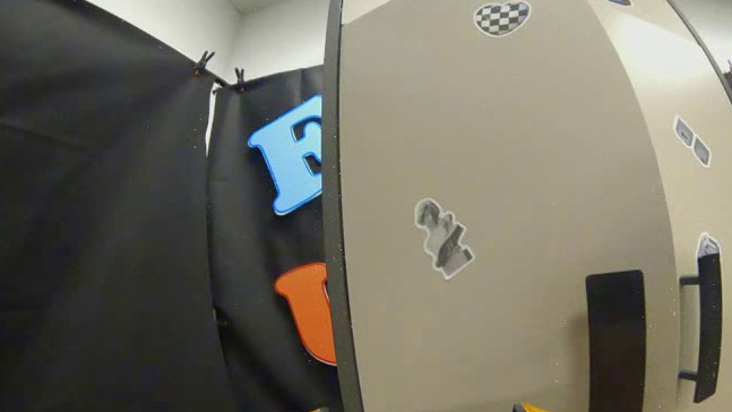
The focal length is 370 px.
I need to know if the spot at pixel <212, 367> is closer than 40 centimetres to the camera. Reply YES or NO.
NO

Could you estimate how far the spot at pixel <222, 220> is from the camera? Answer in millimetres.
Somewhere near 1073 millimetres.

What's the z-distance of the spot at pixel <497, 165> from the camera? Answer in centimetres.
26.9 centimetres from the camera.

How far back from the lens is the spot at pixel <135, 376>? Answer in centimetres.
About 62.6 centimetres from the camera.

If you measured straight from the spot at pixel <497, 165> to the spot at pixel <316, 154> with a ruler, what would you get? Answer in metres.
My estimate is 0.891 metres.

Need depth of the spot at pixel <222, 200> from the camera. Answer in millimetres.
Its depth is about 1086 millimetres.

